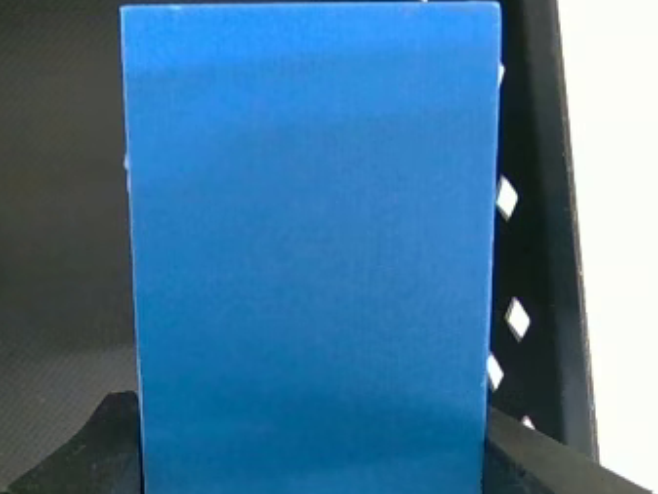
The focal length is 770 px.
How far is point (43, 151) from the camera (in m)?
0.173
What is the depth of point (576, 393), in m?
0.142
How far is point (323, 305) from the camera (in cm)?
8.4
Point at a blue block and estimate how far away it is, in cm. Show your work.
Pixel: (313, 141)
Opposite edges: (139, 347), (487, 342)
Span in the image = sqrt((487 - 139)**2 + (347 - 342)**2) = 348 px
Actual span ~ 3.9 cm
Distance from the camera = focal length * actual span / span in the image = 770 * 3.9 / 348 = 8.6 cm
